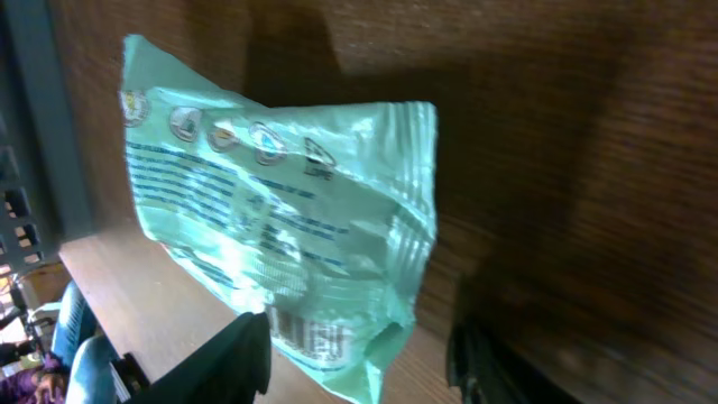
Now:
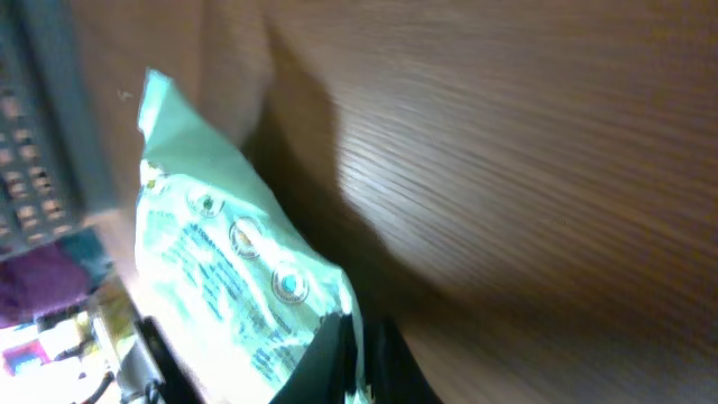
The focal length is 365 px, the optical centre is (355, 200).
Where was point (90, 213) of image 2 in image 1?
[66, 240]
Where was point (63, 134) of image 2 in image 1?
[37, 152]
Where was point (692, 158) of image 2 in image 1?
out of view
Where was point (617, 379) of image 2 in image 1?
out of view
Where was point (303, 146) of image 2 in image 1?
hidden
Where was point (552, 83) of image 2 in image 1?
out of view
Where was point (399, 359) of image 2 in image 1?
on the gripper
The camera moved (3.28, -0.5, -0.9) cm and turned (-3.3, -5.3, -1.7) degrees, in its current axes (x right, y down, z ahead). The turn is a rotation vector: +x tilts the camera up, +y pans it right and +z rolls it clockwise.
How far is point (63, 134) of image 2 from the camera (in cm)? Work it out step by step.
Match in image 1: (37, 152)
Lens distortion: small
With the camera's turn undone = (37, 152) rotated by (3.3, 5.3, 1.7) degrees = (91, 126)
Parallax in x = 91 - 63 = 28 px
Pixels from centre = 91 - 355 = -264 px
Depth = (focal length · move right - pixels from centre · move ahead) / parallax = (365 · 3.28 - (-264) · (-0.9)) / 28 = (1197.2 - 237.6) / 28 = 959.6 / 28 = 34.3 cm
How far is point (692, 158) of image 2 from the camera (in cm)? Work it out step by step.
Match in image 1: out of view, so can't triangulate
Depth by eye ≈ 4.6 cm
